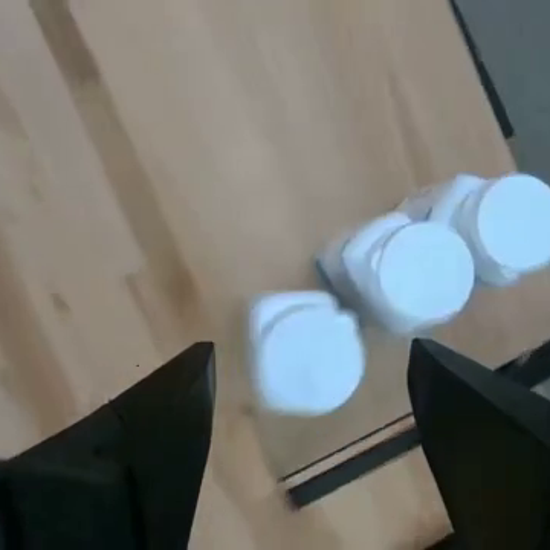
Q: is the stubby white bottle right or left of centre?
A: right
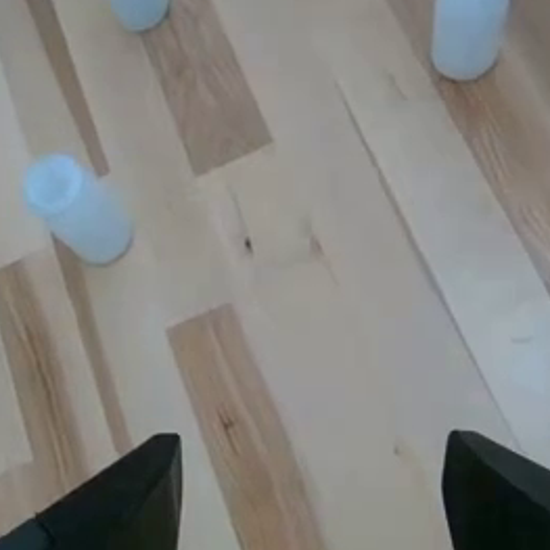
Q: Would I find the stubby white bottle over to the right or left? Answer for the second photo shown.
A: right
